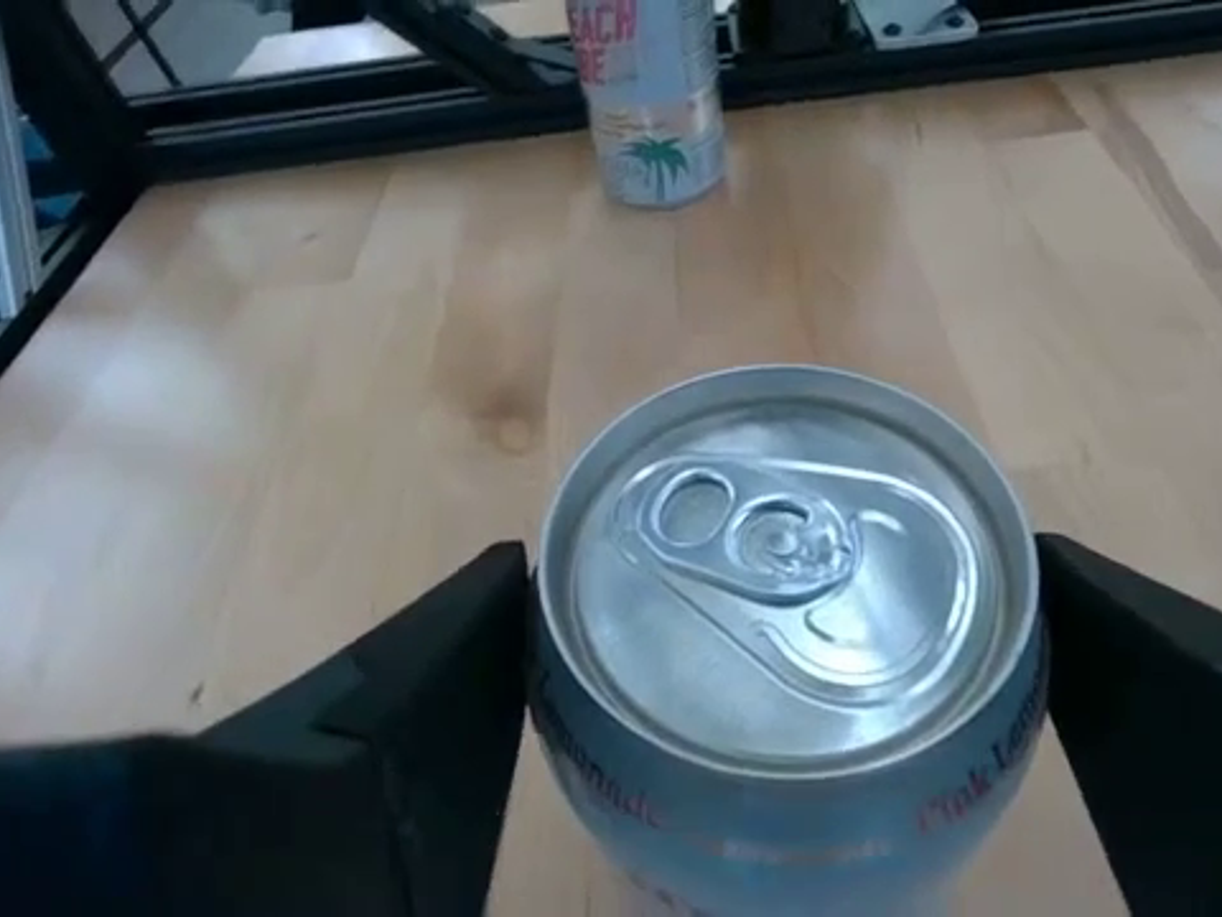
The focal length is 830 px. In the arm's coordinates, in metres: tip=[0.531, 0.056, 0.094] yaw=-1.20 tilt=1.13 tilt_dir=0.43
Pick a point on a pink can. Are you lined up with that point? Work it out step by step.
Pink can: pixel (777, 666)
Going straight down, the gripper lands at: (779, 601)
Offset right in the image: about -0.001 m
Offset up in the image: about -0.018 m
Image right, in the arm's axes = (cos(yaw), sin(yaw)) = (cos(-1.20), sin(-1.20)) = (0.362, -0.932)
Image up, in the arm's axes = (-sin(yaw), cos(yaw)) = (0.932, 0.362)
Move = offset right * image right + offset up * image up = -0.001 * (0.362, -0.932) + (-0.018) * (0.932, 0.362) = (-0.017, -0.006) m
New position = tip + move = (0.531, 0.056) + (-0.017, -0.006) = (0.514, 0.050) m
Distance to move = sqrt((-0.017)^2 + (-0.006)^2) = 0.018 m
Lined up (within 0.02 m)? 0.018 < 0.02, so yes
